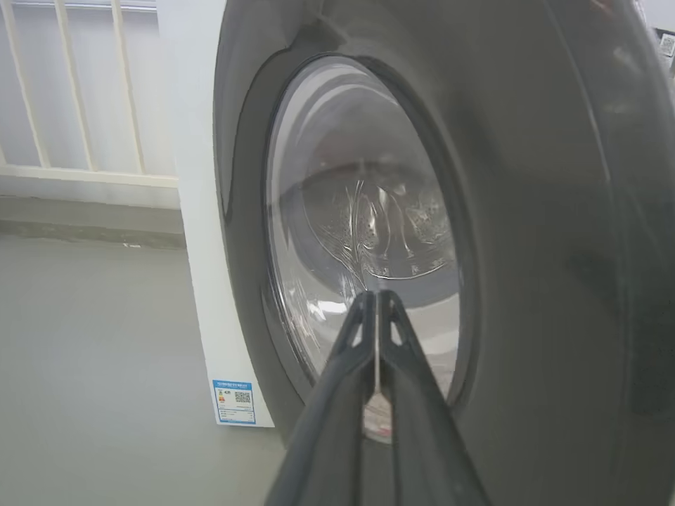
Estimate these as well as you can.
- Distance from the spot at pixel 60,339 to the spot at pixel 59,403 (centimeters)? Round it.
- About 24 cm apart.
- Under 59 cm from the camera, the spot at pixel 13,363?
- No.
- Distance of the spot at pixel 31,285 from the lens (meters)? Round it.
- The depth is 1.14 m.
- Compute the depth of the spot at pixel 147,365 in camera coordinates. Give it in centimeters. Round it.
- The depth is 84 cm.
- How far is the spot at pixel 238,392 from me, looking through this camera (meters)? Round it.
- Around 0.61 m.
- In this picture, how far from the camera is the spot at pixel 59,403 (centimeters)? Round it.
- Maybe 72 cm.
